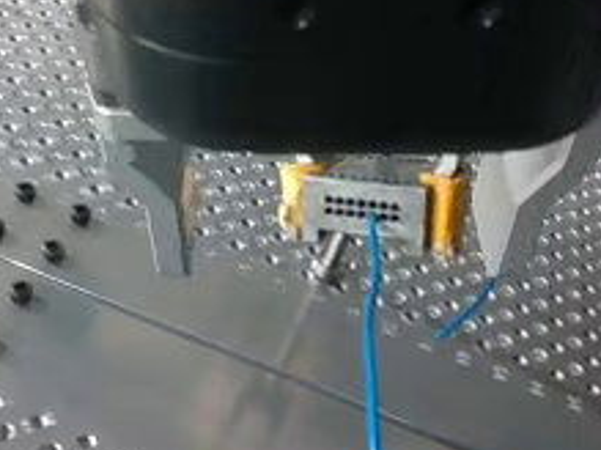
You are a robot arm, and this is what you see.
Question: Can you tell how far point <75, 187> is from the camera? Don't use digits.
Answer: Forty-three centimetres

Question: What's the range from the camera to point <275, 311>? Don't use digits.
Answer: Forty-one centimetres

Question: What distance is point <34, 146> from the camera at? Don't use digits.
Answer: Forty-five centimetres

Question: Camera-to-point <37, 445> range? Don't use digits.
Answer: Thirty-two centimetres

Question: Is it point <94, 336> or point <552, 374> that's closer to the camera?
Answer: Point <94, 336>

Question: Range to point <130, 404>? Don't use digits.
Answer: Thirty-five centimetres

